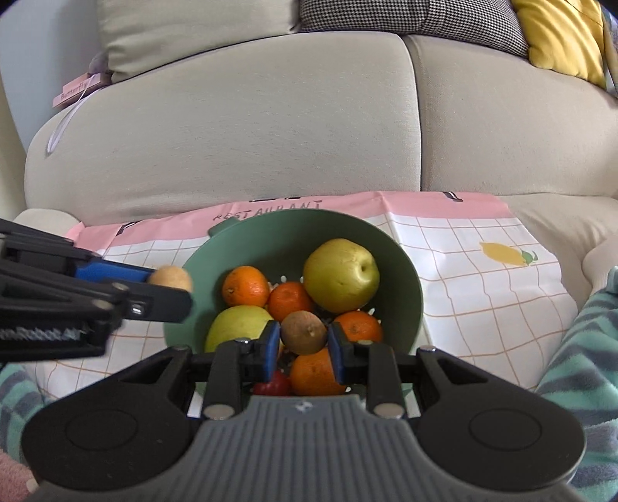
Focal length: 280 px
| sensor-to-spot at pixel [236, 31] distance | 397 millimeters |
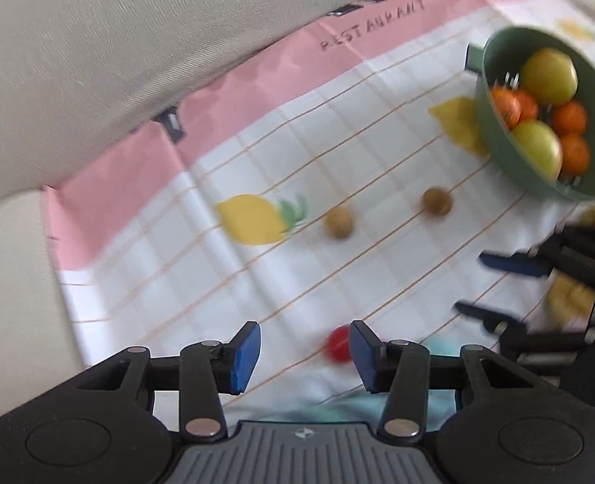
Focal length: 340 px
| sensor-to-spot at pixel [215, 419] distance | 63 millimeters |
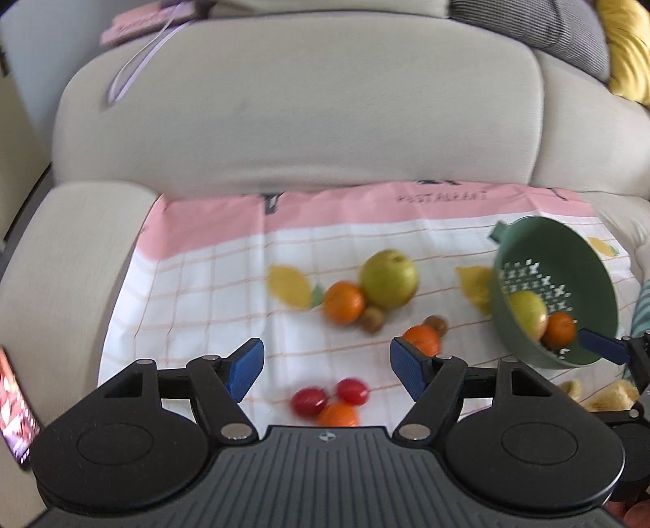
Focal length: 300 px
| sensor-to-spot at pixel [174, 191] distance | 463 millimeters |
